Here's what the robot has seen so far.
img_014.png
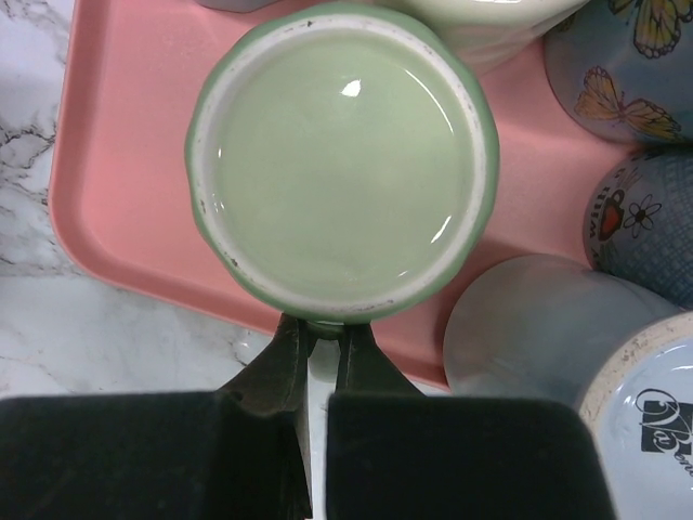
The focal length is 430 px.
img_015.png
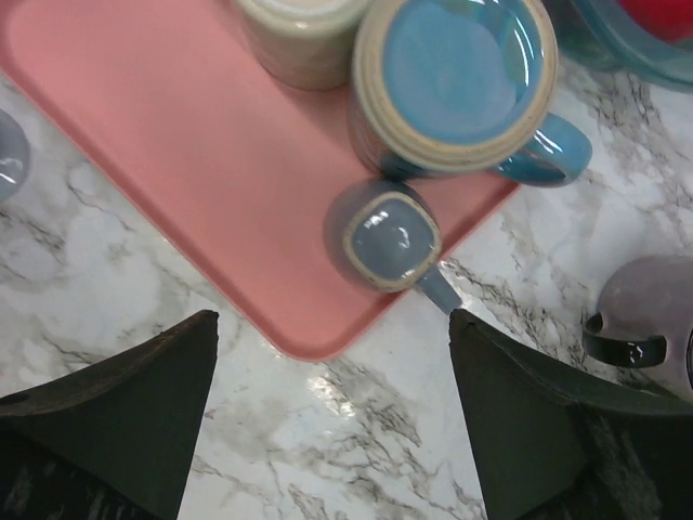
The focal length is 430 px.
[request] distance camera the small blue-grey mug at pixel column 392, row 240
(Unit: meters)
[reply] It's 0.201 m away.
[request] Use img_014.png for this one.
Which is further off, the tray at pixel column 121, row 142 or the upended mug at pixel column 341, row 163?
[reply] Probably the tray.
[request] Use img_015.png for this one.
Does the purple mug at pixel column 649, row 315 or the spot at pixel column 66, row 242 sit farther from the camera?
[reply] The spot at pixel column 66, row 242 is the more distant one.
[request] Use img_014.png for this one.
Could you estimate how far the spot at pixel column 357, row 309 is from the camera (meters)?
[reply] 0.105 m.
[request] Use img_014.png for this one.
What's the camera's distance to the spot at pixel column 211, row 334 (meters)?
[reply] Estimated at 0.213 m.
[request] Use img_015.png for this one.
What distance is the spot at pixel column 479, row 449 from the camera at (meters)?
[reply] Somewhere near 0.115 m.
